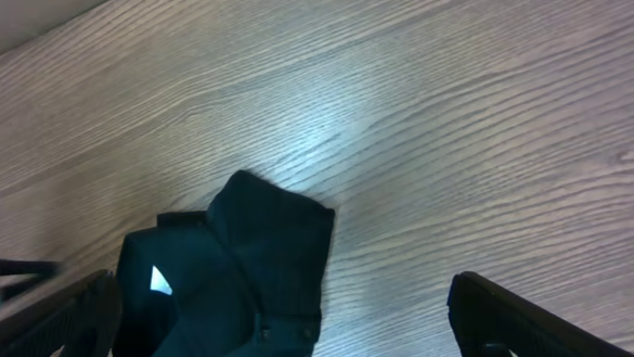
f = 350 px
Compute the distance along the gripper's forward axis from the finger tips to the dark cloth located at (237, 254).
0.198m
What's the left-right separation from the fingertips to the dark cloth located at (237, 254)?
0.046m left
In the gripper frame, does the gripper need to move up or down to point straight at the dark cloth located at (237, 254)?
down
